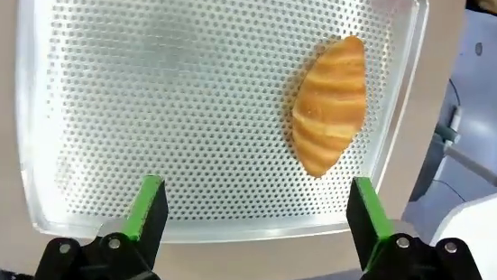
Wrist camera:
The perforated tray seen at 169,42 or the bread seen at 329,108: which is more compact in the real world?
The bread
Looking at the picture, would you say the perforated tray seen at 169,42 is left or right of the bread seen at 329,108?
Left
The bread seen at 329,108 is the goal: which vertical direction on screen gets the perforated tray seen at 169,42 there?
Down
